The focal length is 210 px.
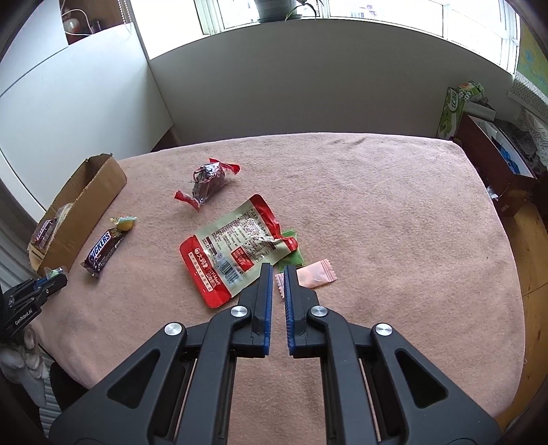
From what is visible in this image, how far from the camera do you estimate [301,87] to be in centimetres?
62.0

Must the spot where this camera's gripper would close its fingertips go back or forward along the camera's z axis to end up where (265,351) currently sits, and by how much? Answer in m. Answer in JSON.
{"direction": "back", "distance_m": 0.066}

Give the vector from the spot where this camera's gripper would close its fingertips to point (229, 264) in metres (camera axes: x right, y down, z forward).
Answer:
(-0.042, 0.007, 0.052)

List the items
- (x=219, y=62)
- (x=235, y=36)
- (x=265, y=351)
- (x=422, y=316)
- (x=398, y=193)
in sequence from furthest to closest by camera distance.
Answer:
(x=219, y=62) > (x=235, y=36) > (x=398, y=193) > (x=422, y=316) > (x=265, y=351)

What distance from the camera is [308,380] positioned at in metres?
0.120

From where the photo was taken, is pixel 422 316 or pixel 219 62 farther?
pixel 219 62

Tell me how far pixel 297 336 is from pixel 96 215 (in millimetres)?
379

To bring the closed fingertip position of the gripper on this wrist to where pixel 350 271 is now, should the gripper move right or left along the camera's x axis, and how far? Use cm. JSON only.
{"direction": "right", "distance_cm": 6.4}

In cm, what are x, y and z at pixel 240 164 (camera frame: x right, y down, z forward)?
(-4.8, -7.1, 28.5)

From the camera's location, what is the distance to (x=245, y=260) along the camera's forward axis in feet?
0.594

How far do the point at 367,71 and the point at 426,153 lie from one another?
485 millimetres

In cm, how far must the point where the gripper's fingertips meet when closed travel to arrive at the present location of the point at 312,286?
5.5

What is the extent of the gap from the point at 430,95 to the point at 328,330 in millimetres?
864

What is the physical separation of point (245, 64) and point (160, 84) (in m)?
0.357

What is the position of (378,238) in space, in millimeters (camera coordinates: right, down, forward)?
(99, 22, 185)

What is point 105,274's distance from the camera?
0.669 ft

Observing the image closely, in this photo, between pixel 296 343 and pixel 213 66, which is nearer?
pixel 296 343

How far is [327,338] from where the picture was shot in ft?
0.202

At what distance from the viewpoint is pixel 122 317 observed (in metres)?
0.166

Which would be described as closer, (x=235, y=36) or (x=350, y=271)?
(x=350, y=271)

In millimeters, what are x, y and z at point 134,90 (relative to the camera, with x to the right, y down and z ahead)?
(-494, -441, 518)

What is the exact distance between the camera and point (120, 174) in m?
0.304

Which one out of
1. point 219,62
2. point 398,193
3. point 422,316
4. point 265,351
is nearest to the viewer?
point 265,351

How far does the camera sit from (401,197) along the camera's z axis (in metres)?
0.209

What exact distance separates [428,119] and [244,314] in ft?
2.982

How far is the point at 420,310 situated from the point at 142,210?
14.01 inches

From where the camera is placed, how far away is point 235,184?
0.861ft
